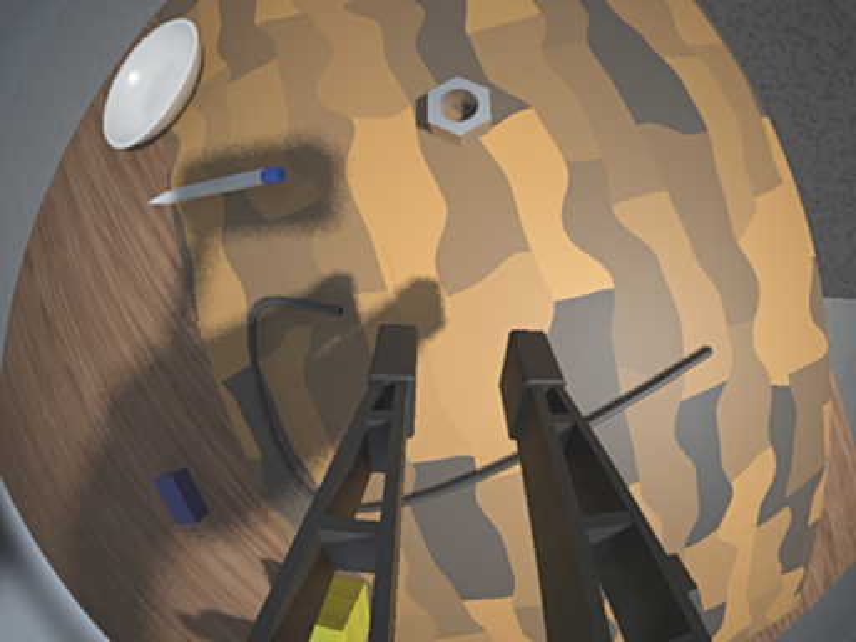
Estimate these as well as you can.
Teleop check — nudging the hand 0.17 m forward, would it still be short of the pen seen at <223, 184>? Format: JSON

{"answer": false}

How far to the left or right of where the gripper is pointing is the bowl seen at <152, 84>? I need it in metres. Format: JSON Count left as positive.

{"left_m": 0.201}

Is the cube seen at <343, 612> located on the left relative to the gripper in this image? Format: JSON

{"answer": true}

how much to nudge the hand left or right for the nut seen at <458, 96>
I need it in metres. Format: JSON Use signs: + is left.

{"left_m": -0.004}

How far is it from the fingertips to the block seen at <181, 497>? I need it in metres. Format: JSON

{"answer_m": 0.208}

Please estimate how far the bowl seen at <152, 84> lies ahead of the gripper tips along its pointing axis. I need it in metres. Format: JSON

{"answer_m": 0.153}

